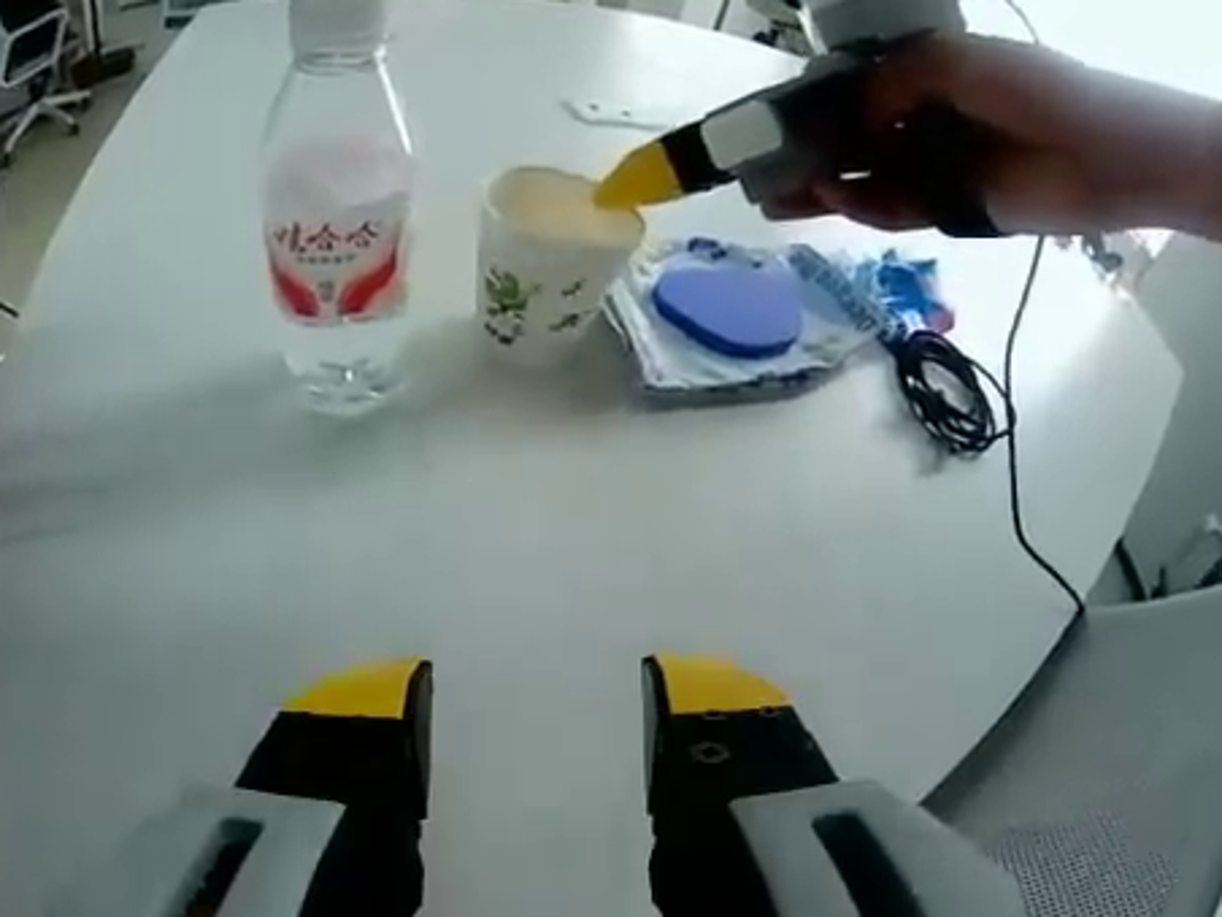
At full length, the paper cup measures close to 8.9 centimetres.
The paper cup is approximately 5.9 centimetres in width.
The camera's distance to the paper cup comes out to 21.6 centimetres.
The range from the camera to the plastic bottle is 14.8 centimetres.
